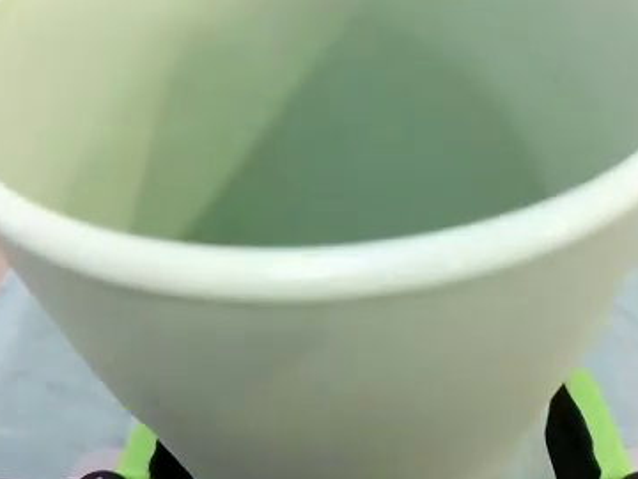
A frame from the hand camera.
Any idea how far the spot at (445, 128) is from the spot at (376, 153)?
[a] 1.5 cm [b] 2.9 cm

a

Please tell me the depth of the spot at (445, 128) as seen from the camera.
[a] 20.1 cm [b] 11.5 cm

b

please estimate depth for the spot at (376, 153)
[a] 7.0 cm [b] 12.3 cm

b

